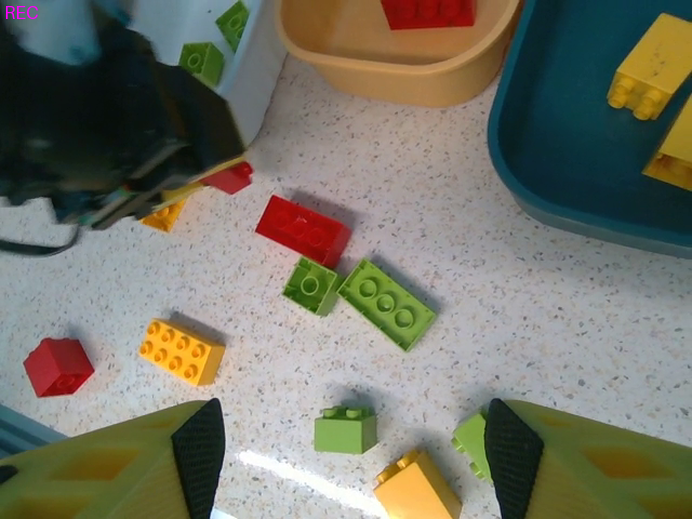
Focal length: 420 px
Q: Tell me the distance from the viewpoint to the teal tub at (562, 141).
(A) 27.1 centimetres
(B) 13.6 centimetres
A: (A)
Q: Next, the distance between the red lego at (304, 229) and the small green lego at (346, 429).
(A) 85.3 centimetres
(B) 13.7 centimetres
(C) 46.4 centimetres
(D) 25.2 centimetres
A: (B)
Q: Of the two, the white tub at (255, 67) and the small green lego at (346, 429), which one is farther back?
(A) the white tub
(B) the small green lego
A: (A)
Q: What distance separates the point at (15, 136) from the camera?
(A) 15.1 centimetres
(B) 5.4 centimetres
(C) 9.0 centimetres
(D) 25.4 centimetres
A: (A)
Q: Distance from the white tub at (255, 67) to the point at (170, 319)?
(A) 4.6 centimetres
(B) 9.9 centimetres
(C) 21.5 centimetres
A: (C)
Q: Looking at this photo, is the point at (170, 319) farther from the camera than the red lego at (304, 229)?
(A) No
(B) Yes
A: (B)
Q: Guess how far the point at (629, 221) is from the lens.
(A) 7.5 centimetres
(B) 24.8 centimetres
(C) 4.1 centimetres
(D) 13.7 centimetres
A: (B)
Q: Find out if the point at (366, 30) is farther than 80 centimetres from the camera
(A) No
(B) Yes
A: (A)
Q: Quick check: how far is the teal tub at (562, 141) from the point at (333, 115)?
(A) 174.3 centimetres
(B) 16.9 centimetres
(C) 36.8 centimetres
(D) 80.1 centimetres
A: (B)
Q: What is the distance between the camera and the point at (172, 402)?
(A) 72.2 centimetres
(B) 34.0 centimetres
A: (B)
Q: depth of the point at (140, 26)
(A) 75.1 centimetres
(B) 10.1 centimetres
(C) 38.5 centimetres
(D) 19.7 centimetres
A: (C)
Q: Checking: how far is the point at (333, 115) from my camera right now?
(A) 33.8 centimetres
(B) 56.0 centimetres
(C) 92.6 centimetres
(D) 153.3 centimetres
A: (A)
